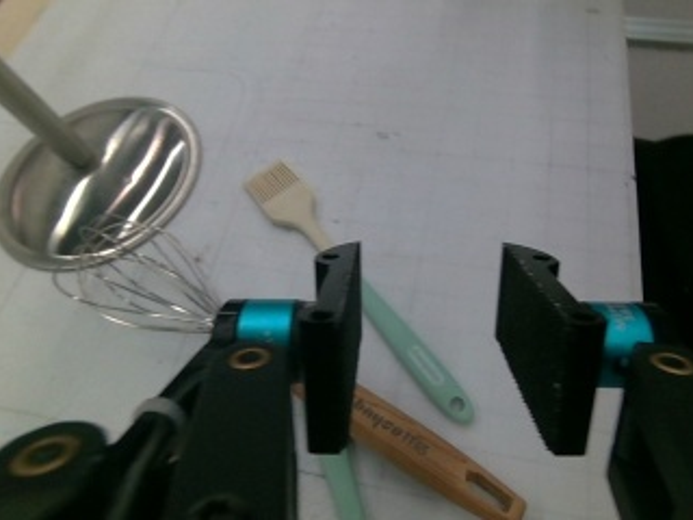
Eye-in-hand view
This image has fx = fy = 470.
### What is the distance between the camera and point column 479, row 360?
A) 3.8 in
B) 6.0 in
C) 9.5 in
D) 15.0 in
C

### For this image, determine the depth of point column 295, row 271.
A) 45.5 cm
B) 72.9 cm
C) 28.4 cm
C

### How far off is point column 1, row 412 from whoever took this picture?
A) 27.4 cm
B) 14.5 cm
A

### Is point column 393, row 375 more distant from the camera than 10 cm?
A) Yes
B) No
A

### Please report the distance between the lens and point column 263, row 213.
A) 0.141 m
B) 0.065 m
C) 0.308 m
C

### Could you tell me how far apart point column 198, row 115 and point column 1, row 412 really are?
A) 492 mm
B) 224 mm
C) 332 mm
B

